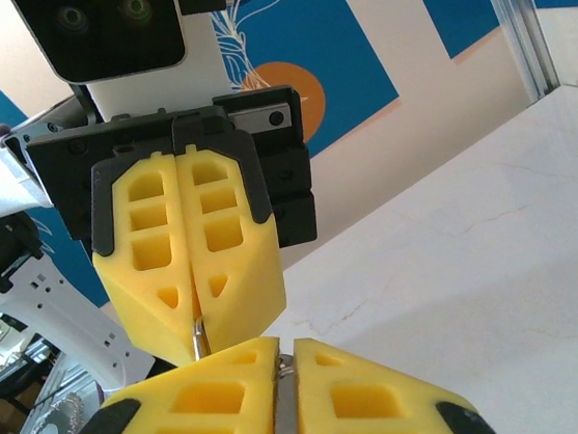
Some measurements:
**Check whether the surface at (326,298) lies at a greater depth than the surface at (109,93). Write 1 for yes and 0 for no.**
1

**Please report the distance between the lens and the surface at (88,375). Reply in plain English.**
I'd say 0.917 m.

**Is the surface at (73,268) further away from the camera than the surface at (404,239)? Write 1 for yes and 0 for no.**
1

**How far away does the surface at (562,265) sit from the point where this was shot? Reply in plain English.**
Roughly 0.451 m.

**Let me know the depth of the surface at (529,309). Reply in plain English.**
Depth: 0.436 m.

